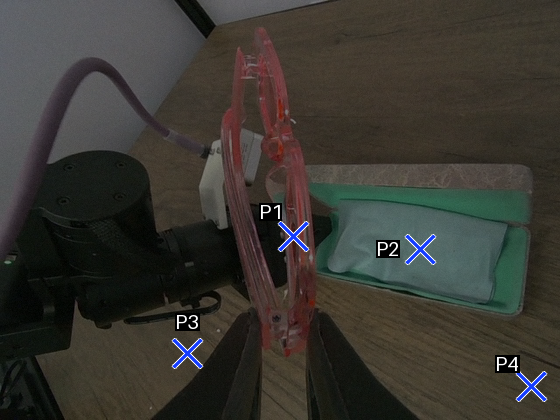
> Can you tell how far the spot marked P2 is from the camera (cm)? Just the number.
27.3
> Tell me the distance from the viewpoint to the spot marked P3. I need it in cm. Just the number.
36.4
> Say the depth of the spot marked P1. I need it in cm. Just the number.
12.4
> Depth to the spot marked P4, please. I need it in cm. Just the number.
20.9
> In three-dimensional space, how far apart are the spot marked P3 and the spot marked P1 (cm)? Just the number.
29.8
